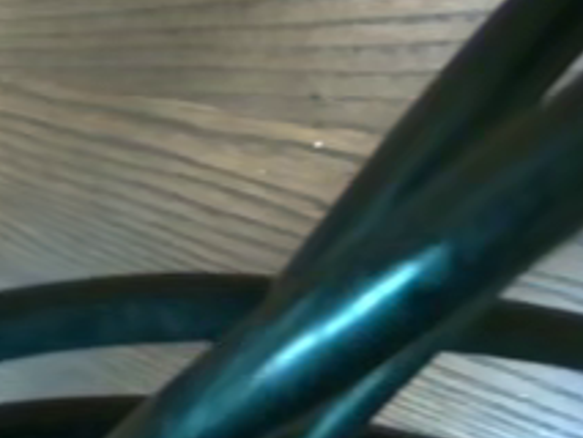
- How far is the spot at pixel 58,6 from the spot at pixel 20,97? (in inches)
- 1.5 inches
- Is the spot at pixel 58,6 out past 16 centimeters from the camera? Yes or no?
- yes
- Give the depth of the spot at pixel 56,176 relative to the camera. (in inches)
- 11.5 inches
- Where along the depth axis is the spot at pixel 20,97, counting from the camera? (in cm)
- 29.1 centimeters
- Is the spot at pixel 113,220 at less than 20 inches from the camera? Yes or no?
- yes
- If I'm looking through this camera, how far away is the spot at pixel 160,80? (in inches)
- 10.0 inches
